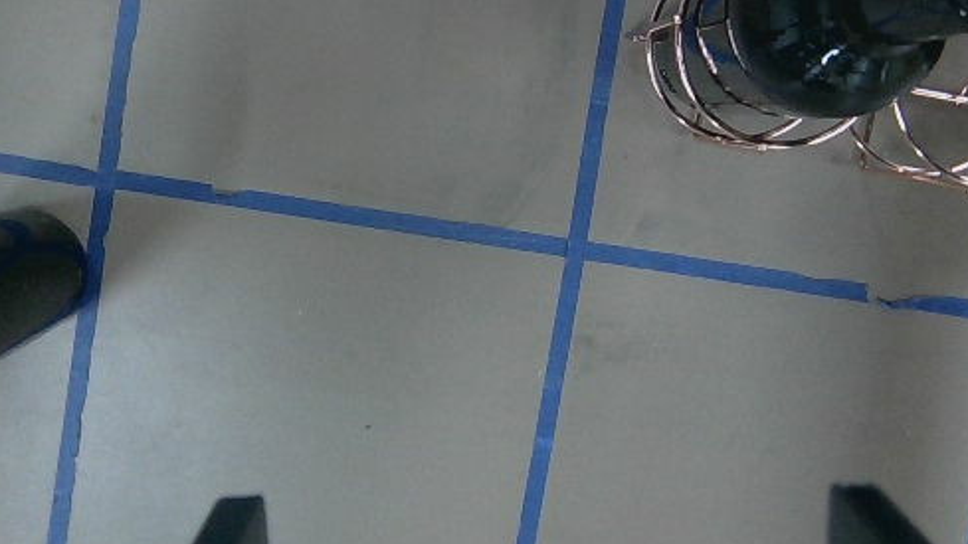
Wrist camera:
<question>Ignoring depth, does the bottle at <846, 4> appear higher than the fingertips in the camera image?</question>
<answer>Yes.</answer>
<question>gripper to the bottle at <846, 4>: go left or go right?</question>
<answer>Right.</answer>
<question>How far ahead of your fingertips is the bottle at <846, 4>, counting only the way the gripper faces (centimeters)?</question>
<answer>Approximately 13.3 centimeters.</answer>
